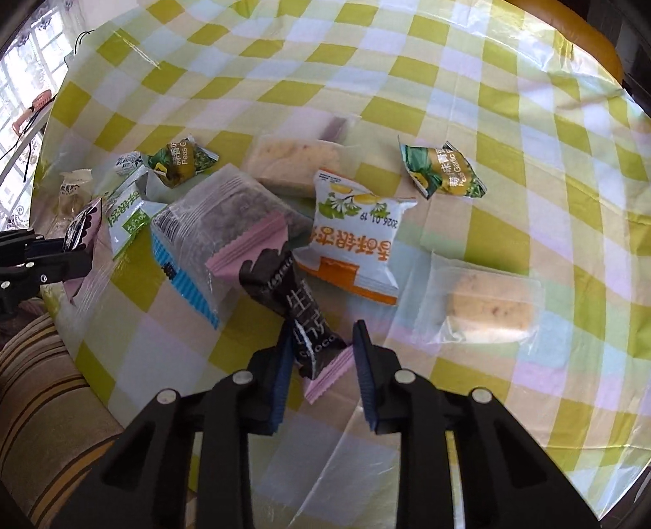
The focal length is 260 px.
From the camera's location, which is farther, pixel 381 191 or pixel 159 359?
pixel 381 191

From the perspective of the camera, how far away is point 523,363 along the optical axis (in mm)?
116

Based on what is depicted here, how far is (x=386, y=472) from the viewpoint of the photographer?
0.322ft

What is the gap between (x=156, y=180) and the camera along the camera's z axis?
186mm

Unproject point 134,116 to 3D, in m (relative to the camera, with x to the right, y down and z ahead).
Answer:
(-0.265, -0.205, 0.238)

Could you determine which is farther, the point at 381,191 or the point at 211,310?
the point at 381,191

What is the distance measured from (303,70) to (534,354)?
1.202ft

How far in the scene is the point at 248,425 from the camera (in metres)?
0.06

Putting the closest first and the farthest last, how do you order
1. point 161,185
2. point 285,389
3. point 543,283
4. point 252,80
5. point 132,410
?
point 285,389 < point 132,410 < point 543,283 < point 161,185 < point 252,80

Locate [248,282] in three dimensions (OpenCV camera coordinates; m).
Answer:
(-0.029, 0.007, 0.093)

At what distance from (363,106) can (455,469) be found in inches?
11.62

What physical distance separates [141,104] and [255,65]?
172 mm

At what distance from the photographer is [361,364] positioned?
0.10 m

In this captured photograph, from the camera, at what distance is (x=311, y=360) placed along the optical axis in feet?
0.35

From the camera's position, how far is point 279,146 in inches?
6.44

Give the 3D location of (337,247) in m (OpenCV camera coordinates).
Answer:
(0.006, -0.008, 0.125)

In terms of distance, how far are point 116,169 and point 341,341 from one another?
269mm

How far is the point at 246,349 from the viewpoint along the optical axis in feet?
0.42

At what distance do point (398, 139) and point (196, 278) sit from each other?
18.6 centimetres

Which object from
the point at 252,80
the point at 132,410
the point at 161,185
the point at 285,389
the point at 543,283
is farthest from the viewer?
the point at 252,80

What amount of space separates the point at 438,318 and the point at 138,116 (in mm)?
412

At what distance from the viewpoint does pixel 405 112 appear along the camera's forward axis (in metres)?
0.21

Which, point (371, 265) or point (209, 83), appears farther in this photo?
point (209, 83)
